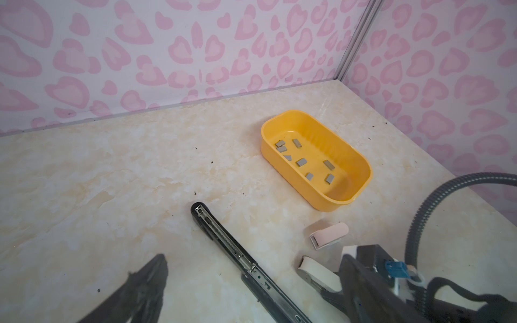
**Question:** Tool tip moves 300 millimetres along its heading. Still short of the yellow tray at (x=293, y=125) afterwards?
**Answer:** Yes.

**Question:** Estimate the left/right move needed to align the gripper with the yellow tray. Give it in mm. Roughly is fine.
**Answer:** The left-right offset of the yellow tray with respect to the end effector is 122 millimetres to the right.

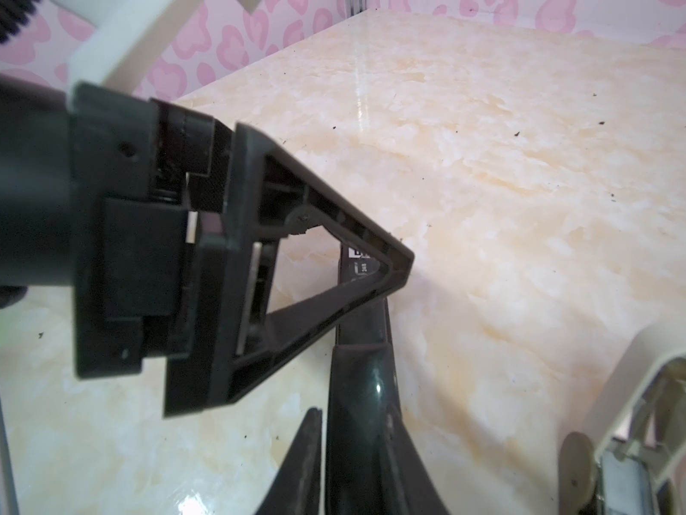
**Question:** Estimate the left/right move needed to align the gripper with the beige stapler at (x=675, y=381). Give it in mm. Roughly is fine.
**Answer:** The left-right offset of the beige stapler at (x=675, y=381) with respect to the end effector is 107 millimetres to the right.

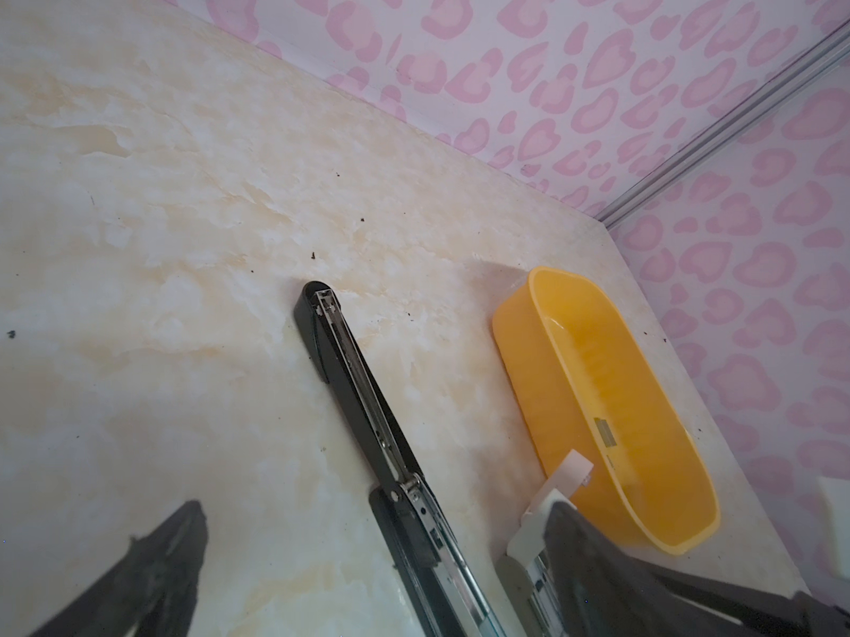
**Question:** Estimate the left/right move needed to align the gripper with the yellow bin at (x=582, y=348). Give it in mm. Roughly is fine.
**Answer:** The left-right offset of the yellow bin with respect to the end effector is 265 millimetres to the right.

